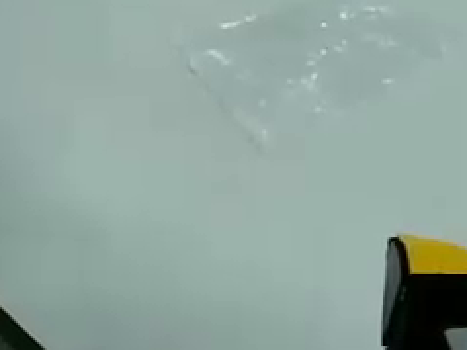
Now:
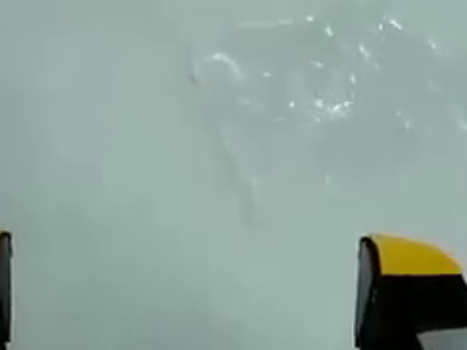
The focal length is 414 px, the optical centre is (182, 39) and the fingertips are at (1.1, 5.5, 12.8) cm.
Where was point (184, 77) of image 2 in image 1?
[185, 72]
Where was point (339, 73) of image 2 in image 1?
[312, 48]
